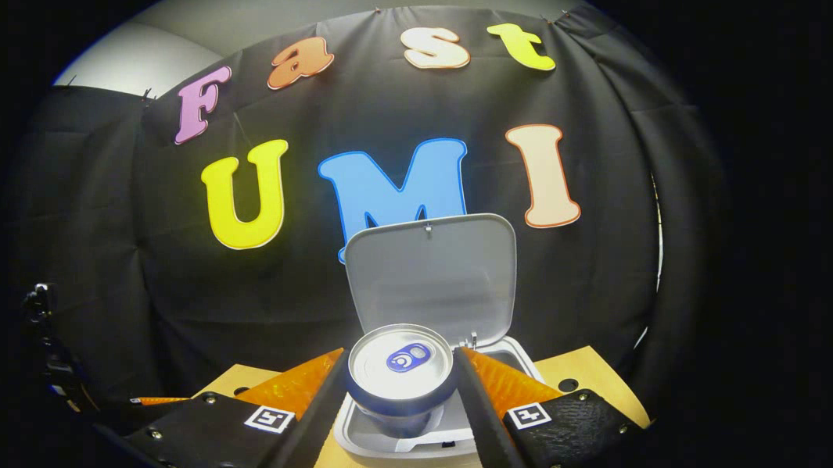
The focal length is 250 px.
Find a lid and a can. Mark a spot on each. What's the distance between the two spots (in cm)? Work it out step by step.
Lid: at (430, 266), depth ≈ 26.7 cm
Can: at (399, 372), depth ≈ 11.2 cm
Gap in the image plane ≈ 5.6 cm
Depth gap = 26.7 − 11.2 = 15.5 cm
Straight-line distance = √(gap in the image plane² + depth gap²) = √(5.6² + 15.5²) = 16.5 cm
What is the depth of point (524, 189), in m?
0.540
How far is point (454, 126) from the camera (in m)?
0.520
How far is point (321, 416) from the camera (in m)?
0.077
